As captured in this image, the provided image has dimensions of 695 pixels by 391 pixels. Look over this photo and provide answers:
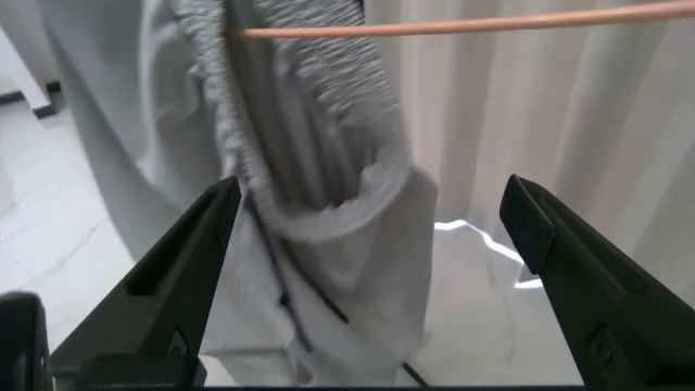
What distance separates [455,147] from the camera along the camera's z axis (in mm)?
1303

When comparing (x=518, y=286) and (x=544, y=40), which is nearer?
(x=544, y=40)

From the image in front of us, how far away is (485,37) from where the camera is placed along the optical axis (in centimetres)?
106.1

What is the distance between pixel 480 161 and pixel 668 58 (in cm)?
62.0

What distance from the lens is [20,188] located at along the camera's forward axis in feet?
6.884

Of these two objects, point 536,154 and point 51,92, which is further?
point 51,92

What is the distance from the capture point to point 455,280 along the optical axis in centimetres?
129.9

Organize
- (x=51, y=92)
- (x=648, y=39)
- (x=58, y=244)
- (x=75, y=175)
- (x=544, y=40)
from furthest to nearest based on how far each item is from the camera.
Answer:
(x=51, y=92) → (x=75, y=175) → (x=58, y=244) → (x=544, y=40) → (x=648, y=39)

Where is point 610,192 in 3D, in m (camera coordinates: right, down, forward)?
(0.745, -0.005, 0.969)

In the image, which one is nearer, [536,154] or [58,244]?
[536,154]

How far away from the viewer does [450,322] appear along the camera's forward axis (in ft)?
3.858

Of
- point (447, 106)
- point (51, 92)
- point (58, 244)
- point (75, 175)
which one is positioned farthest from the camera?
point (51, 92)

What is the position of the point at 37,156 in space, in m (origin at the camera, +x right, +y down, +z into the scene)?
(-2.126, -0.261, 2.403)

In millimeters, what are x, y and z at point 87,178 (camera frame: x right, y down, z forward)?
(-1545, -96, 2091)

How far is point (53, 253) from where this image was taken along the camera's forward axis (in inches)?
63.71

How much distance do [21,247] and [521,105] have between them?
2256 mm

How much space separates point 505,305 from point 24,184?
8.964 ft

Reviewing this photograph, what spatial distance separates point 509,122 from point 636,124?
339 mm

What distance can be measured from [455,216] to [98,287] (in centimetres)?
151.5

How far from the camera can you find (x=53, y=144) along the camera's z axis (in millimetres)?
2511

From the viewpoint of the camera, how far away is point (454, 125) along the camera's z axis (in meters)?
1.252

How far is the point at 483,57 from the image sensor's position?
1100 millimetres

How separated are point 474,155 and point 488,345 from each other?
0.662 m
